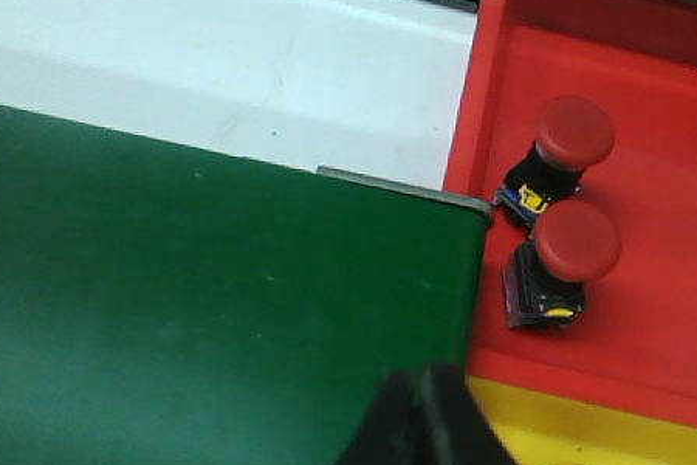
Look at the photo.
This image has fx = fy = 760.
Pulling a string tight with the red button located at [575, 237] as the anchor and the long green belt located at [169, 324] as the far end, which way does it stretch in the image, right or left?
1: left 2: right
-> 1
Moving a pointer leftward across the image, is the long green belt located at [169, 324] reached after the red button located at [575, 237]?
1: no 2: yes
-> 2
